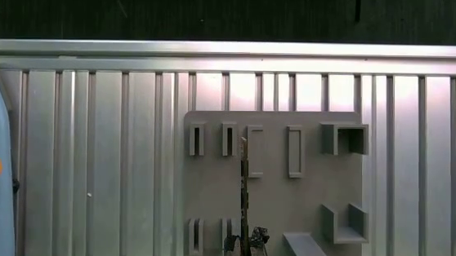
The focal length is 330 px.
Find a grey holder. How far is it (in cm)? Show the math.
Location: (350, 234)
Edges: (322, 224), (367, 223)
Size in pixels = sqrt((367 - 322)**2 + (224 - 223)**2) = 45 px
Real size ~ 4.7 cm
Depth = focal length * real size / size in pixels = 330 * 4.7 / 45 = 34.5 cm
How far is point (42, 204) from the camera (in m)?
0.38
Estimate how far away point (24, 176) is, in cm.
37.6
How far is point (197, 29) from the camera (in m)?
1.19
